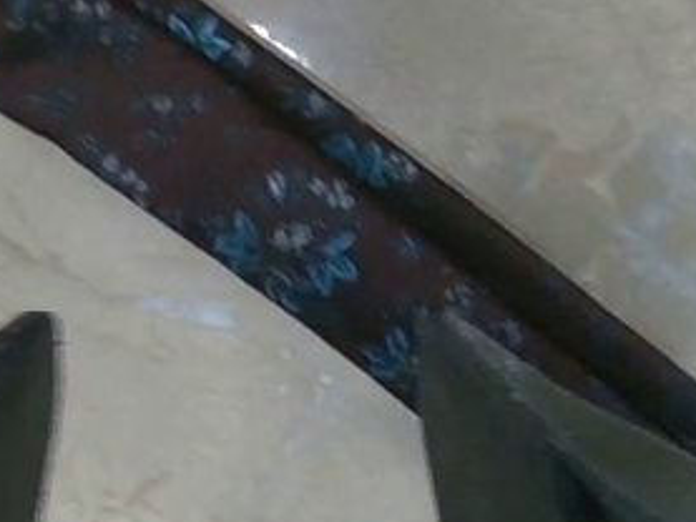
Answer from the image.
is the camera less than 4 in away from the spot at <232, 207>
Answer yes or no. No
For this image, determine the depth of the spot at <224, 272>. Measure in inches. 8.2
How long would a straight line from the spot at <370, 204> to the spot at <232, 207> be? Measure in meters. 0.026
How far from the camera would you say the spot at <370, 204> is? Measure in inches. 7.2
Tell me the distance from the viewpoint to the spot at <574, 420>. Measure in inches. 4.2
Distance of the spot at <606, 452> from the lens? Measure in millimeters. 97
